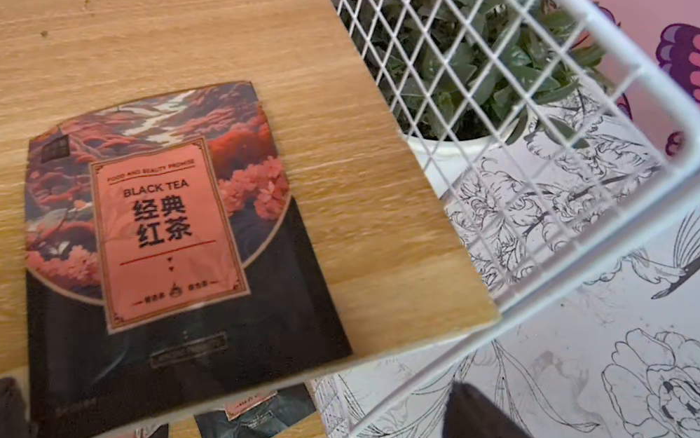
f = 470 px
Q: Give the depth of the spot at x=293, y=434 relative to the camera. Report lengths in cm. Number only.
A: 33.8
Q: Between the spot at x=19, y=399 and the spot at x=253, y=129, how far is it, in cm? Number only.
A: 9.6
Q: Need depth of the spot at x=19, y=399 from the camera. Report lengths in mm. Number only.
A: 85
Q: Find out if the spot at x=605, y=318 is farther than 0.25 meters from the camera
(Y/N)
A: Y
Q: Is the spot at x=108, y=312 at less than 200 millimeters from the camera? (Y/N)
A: Y
